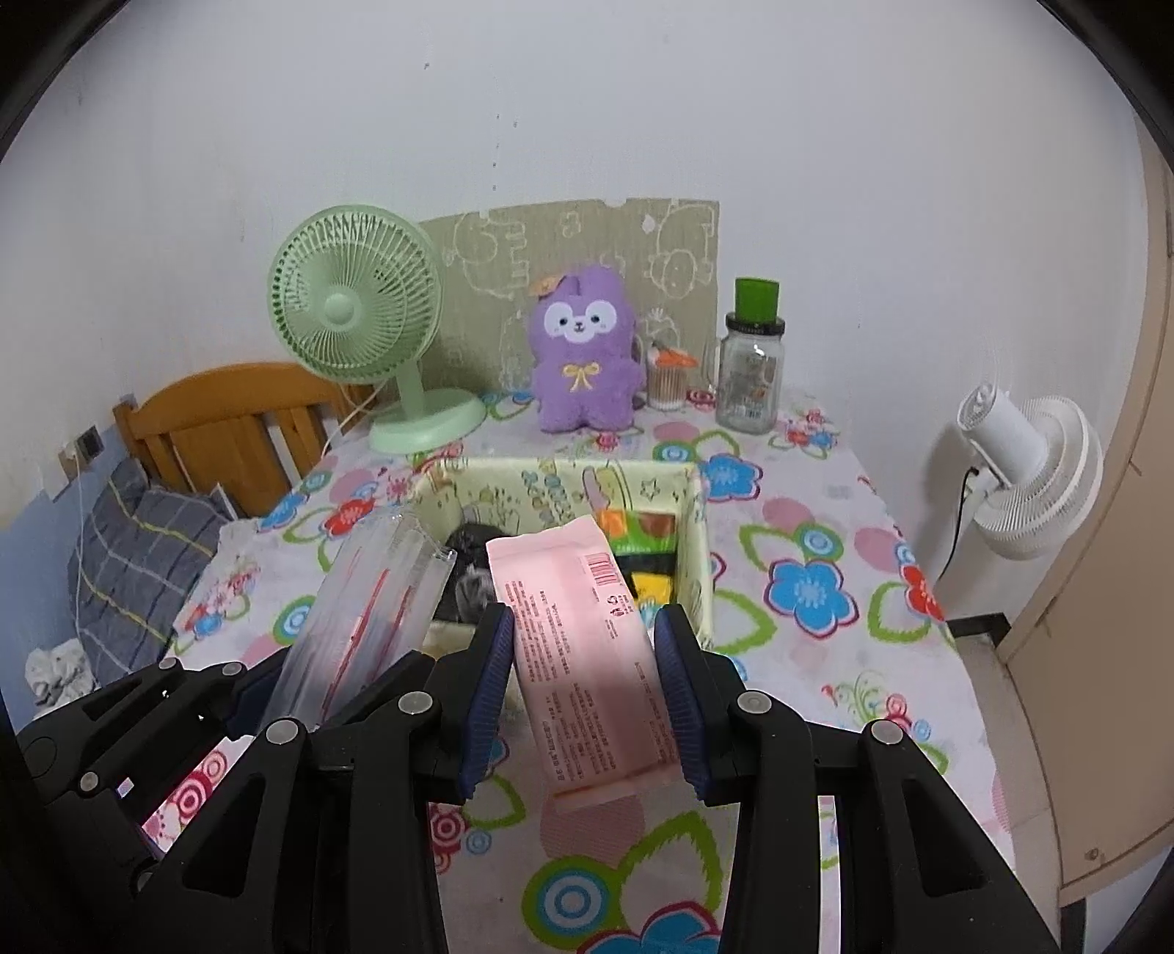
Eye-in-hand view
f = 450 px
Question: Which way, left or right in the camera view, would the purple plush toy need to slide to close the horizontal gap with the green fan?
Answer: left

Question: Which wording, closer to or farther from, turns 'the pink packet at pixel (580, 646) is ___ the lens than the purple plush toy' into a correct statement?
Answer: closer to

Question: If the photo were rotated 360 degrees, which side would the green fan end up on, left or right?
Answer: left

